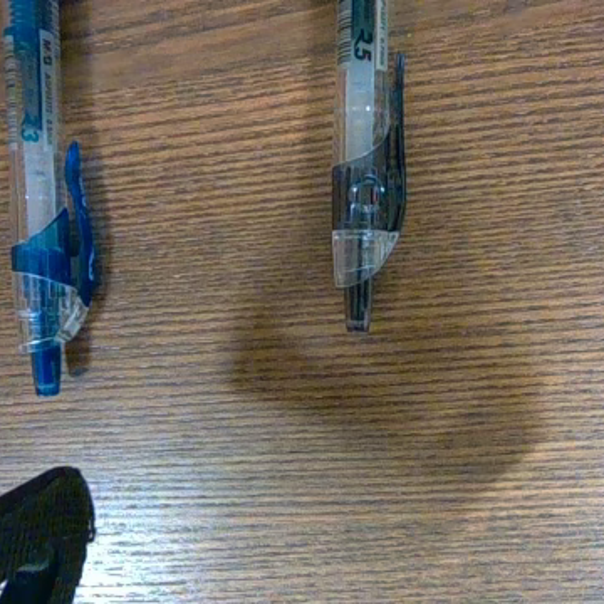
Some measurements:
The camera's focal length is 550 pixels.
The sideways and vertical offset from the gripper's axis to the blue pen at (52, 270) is 2.6 inches left and 1.1 inches up.
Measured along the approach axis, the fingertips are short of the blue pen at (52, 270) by 1.4 inches.
